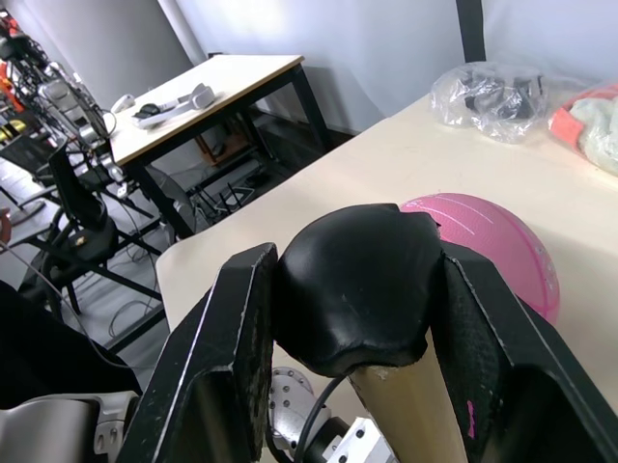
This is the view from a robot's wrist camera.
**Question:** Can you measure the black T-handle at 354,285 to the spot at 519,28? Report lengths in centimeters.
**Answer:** I get 92.8 cm.

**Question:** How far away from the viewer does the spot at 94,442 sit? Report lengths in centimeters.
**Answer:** The depth is 29.2 cm.

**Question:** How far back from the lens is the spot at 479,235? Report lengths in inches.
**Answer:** Close to 11.0 in.

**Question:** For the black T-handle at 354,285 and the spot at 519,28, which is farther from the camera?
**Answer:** The spot at 519,28 is deeper.

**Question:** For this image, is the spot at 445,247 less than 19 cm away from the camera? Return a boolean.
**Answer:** True

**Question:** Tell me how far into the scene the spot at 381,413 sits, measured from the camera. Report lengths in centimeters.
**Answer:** Close to 9.8 cm.

